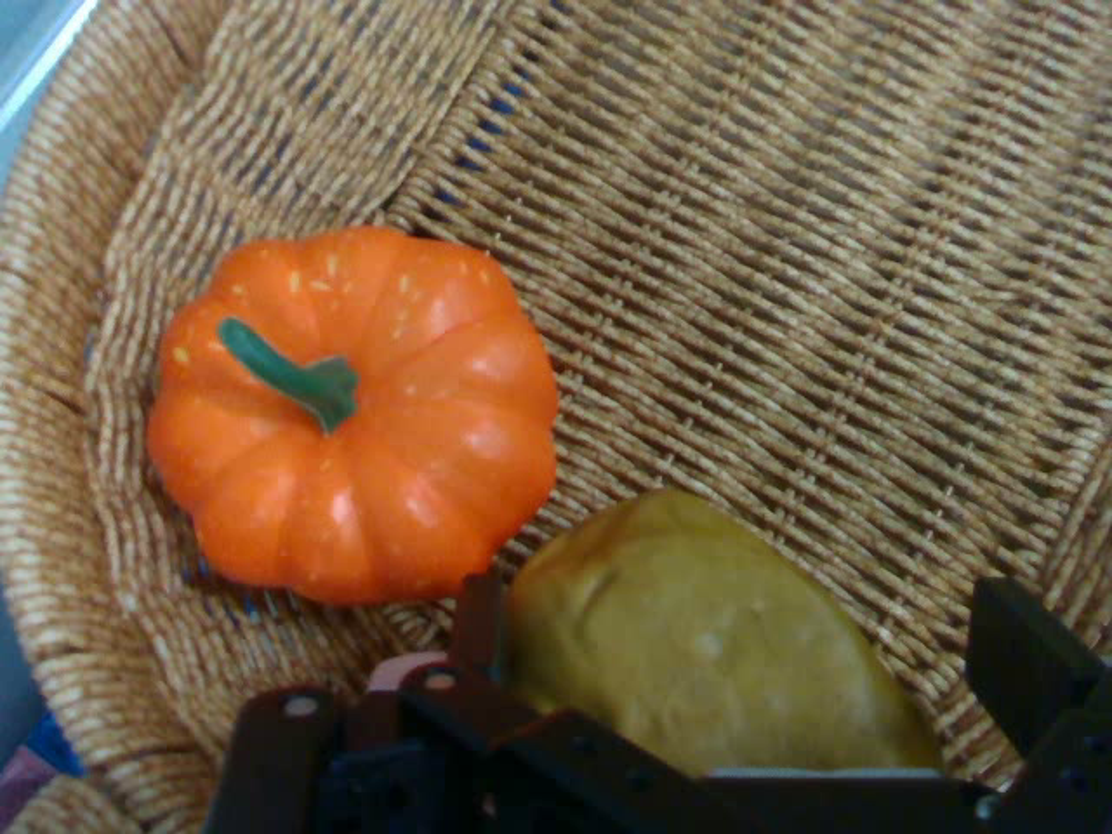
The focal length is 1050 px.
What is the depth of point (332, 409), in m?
0.194
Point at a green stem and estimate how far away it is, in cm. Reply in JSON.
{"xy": [322, 386], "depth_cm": 19.2}
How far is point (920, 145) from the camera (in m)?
0.257
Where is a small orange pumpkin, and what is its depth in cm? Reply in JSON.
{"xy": [350, 430], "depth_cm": 19.5}
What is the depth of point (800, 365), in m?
0.247
